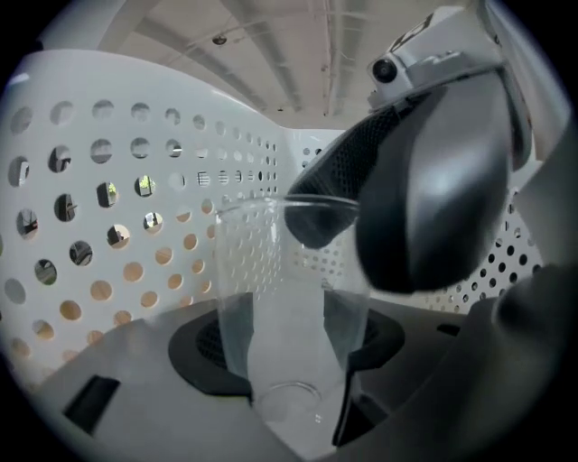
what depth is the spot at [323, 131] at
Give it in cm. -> It's about 15.8 centimeters away.
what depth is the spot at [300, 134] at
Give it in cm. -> About 16.3 centimeters from the camera.
